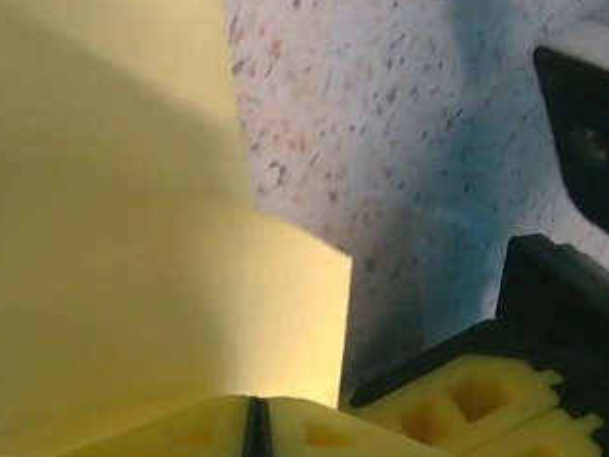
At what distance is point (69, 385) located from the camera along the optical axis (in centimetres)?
9.5

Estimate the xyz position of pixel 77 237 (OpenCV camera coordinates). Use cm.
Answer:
(-2.8, 0.1, 9.0)

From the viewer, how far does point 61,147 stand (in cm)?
8.5

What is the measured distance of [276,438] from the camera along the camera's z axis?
8.0 centimetres

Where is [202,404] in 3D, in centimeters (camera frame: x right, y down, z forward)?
(-1.2, 2.0, 8.6)

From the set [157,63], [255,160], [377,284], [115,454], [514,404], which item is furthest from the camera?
[377,284]

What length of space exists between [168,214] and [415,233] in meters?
0.08

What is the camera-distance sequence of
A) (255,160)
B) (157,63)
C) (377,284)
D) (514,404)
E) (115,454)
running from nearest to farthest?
(115,454)
(157,63)
(255,160)
(514,404)
(377,284)

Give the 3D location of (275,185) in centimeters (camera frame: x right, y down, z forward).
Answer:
(-0.5, -0.7, 12.6)

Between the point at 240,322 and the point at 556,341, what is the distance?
7.4 cm

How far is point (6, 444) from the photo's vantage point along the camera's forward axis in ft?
0.30

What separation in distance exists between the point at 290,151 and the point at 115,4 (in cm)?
4.7

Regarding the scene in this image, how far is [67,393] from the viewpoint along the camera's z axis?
3.75 inches

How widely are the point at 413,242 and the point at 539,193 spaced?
0.08 metres

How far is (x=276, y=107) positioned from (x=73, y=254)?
0.05 metres

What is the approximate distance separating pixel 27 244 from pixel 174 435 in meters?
0.03

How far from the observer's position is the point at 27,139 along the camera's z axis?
8.2 cm

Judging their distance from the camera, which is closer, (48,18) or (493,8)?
(48,18)

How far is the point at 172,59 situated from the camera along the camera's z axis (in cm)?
9.7

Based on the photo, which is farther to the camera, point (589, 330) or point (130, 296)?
point (589, 330)

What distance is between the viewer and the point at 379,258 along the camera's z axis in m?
0.16

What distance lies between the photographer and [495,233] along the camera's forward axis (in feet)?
0.70

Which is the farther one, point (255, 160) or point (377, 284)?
point (377, 284)
